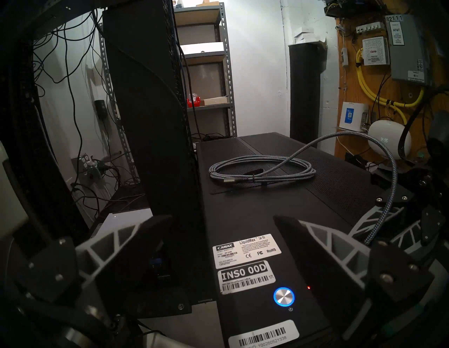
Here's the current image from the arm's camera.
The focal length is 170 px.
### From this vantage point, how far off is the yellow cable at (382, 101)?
Approx. 34.1 inches.

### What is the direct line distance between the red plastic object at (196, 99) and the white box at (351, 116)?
Approx. 45.2 inches.

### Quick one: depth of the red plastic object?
Approx. 52.0 inches.

